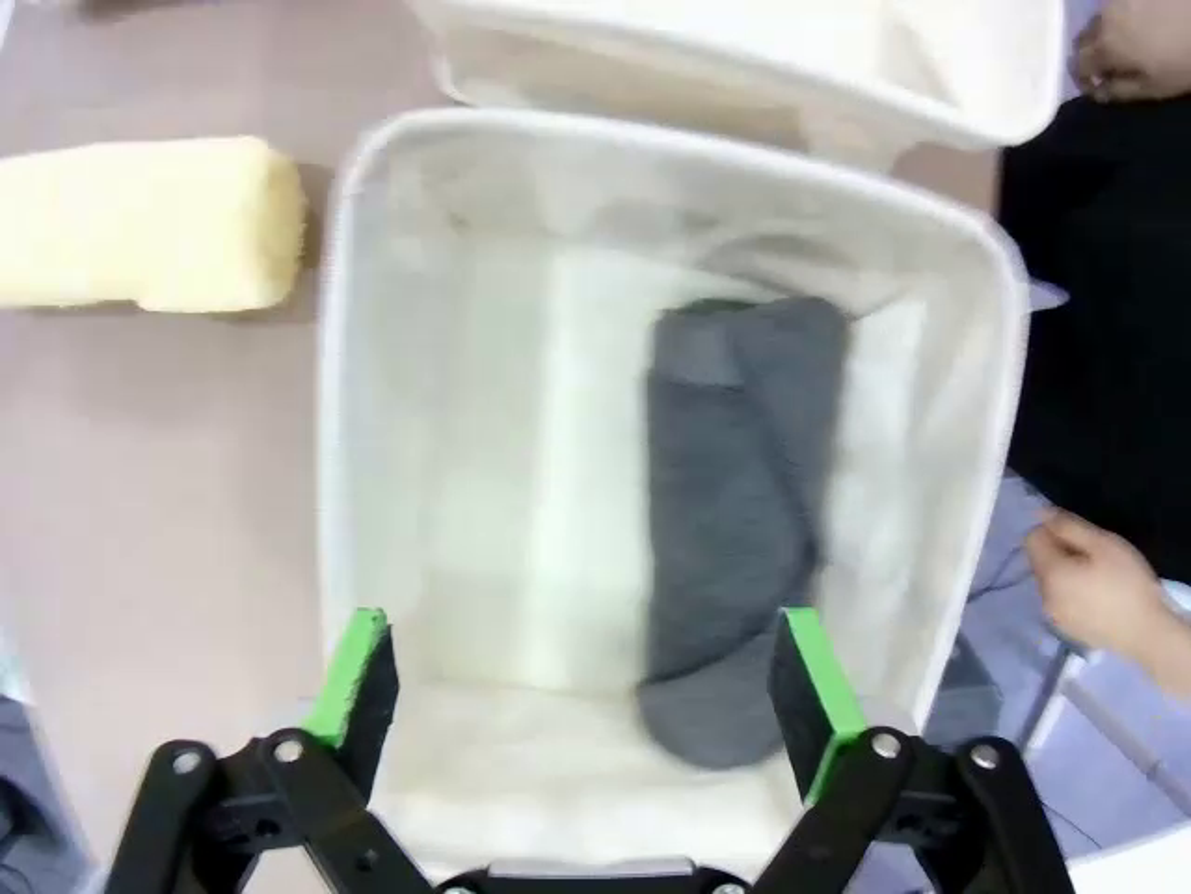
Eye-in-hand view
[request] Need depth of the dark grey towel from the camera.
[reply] 24.6 centimetres.
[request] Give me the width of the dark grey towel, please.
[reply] 7.0 centimetres.
